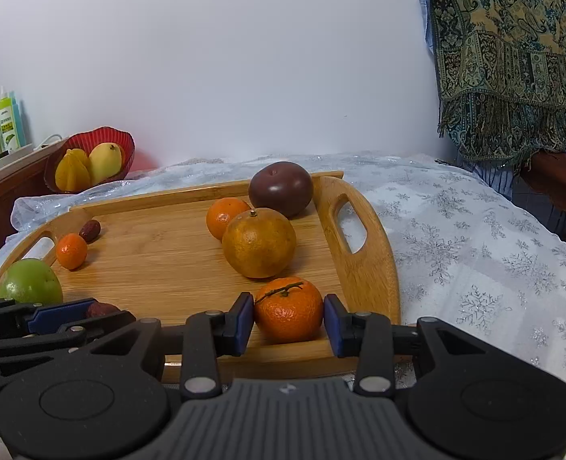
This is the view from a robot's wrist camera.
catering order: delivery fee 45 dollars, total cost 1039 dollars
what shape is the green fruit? it's roundish, like a ball.
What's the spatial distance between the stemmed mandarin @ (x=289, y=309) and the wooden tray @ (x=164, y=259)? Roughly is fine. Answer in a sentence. A straight line from the stemmed mandarin @ (x=289, y=309) to the wooden tray @ (x=164, y=259) would be 16 centimeters long.
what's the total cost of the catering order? the total cost is 1039 dollars.
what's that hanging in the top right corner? it's a patterned cloth with a fringe along the bottom.
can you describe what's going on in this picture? a black gripper is closed around an orange fruit at a wooden tray that holds several other fruits. the tray sits on a table with a pale, leafy-patterned cover, in front of a plain white wall. there's a red bowl of yellow fruit at the back left and a fringed patterned cloth hanging at the top right.
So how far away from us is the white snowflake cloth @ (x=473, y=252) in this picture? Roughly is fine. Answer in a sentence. The camera sees the white snowflake cloth @ (x=473, y=252) at a depth of 23 centimeters.
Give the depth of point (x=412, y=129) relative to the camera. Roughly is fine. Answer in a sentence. Point (x=412, y=129) has a depth from the camera of 63 centimeters.
